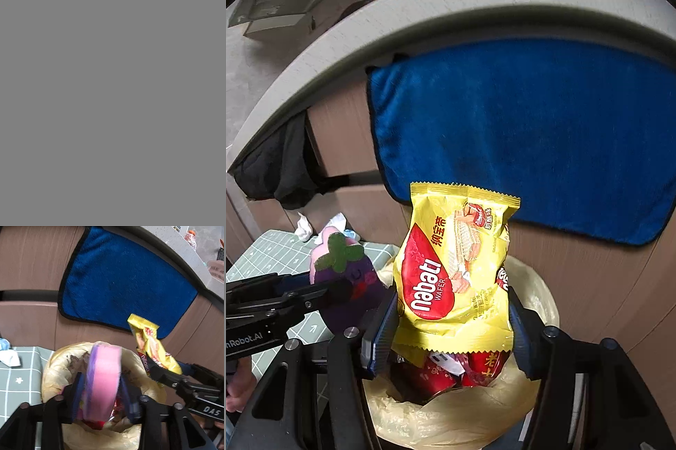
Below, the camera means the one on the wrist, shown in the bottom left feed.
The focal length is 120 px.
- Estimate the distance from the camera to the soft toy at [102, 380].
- about 3.9 inches
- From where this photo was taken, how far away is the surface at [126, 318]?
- about 10.5 inches
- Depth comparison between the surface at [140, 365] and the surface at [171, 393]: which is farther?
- the surface at [171, 393]
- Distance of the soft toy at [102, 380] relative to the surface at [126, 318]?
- about 7.5 inches
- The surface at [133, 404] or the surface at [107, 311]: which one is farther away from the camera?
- the surface at [107, 311]
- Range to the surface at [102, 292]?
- about 8.1 inches
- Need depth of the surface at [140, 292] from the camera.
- about 9.2 inches
